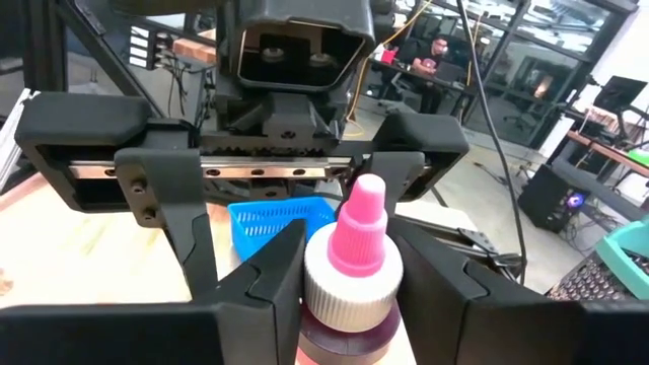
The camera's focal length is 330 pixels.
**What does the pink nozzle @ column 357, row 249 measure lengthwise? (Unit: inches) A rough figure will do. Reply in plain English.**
Physically, the pink nozzle @ column 357, row 249 is about 1 in in length.

